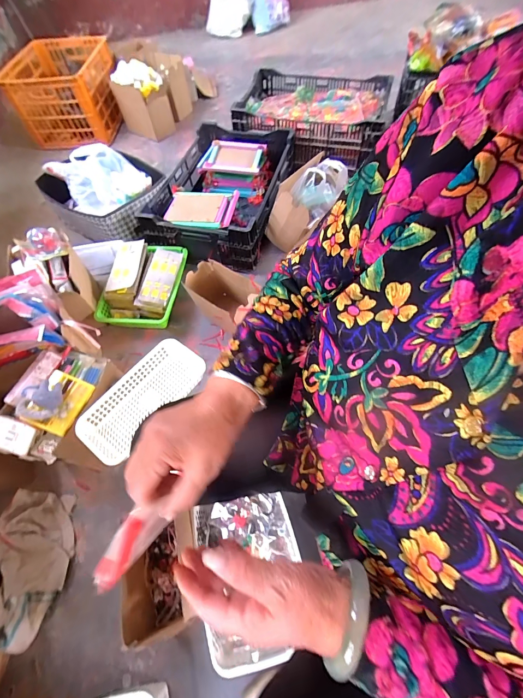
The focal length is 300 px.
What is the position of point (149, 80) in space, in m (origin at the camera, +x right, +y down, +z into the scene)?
(-0.553, -1.326, 1.504)

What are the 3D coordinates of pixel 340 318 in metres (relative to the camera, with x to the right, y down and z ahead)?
(0.064, -0.024, 0.246)

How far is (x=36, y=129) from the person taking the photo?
1681 millimetres

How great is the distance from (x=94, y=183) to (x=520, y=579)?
1478 mm

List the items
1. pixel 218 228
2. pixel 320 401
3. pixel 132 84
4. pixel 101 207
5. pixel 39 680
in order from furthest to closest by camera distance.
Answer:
1. pixel 132 84
2. pixel 101 207
3. pixel 218 228
4. pixel 39 680
5. pixel 320 401

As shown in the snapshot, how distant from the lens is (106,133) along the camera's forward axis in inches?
69.84

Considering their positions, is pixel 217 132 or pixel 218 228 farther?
pixel 217 132

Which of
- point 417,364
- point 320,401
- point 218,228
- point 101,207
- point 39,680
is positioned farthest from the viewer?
point 101,207

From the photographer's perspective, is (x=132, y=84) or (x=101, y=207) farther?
(x=132, y=84)

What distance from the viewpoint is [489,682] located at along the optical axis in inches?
7.90

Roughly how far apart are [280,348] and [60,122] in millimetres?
2095

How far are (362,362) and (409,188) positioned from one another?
0.12 m

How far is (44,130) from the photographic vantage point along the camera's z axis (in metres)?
1.68

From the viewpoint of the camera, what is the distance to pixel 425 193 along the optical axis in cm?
18.8

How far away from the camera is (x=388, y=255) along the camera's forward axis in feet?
0.66

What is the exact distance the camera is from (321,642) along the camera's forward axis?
217 millimetres

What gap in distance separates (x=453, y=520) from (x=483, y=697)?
0.12 metres

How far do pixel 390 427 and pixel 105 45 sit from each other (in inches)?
98.13

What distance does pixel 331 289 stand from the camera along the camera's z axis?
31.0 cm

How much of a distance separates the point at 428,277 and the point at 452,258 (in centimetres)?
1.6

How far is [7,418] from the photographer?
62.6 centimetres

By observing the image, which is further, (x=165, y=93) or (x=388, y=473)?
(x=165, y=93)

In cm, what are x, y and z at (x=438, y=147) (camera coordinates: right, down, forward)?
(10.2, -11.6, 17.6)
